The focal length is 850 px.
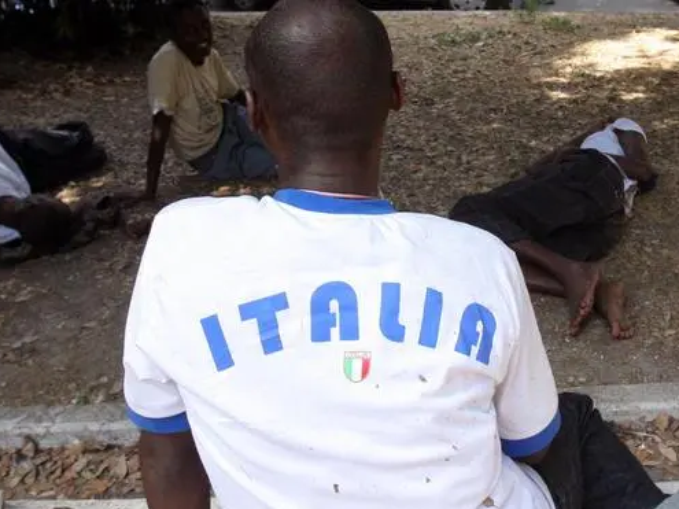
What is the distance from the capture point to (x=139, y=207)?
4555 millimetres

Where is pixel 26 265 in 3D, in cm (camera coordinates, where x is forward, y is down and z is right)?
(405, 5, -147)

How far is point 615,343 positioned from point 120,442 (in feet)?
6.03

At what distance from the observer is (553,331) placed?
3.35 meters

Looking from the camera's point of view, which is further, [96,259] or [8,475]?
[96,259]

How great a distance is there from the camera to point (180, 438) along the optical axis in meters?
1.55

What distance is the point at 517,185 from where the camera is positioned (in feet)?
12.7

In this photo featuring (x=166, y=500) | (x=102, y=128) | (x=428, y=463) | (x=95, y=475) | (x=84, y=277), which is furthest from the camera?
(x=102, y=128)

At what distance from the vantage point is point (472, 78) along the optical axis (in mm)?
6250

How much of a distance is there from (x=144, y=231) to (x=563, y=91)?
3168 millimetres

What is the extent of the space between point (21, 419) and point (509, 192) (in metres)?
2.20

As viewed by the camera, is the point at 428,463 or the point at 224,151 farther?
the point at 224,151

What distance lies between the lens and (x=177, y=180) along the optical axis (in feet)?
16.3

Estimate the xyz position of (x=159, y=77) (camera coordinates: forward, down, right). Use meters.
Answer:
(4.37, -0.90, -0.92)

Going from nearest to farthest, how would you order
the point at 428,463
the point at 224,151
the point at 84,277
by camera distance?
1. the point at 428,463
2. the point at 84,277
3. the point at 224,151

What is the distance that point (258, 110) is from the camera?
1445 millimetres

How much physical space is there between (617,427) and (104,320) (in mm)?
2077

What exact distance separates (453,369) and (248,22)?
7.34m

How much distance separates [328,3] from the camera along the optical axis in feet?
4.55

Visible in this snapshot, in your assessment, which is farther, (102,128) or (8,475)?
(102,128)

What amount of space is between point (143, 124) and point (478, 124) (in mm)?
2236

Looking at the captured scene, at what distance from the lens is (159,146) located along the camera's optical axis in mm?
4435

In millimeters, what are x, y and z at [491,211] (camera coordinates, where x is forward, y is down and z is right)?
(3688, -185, 661)
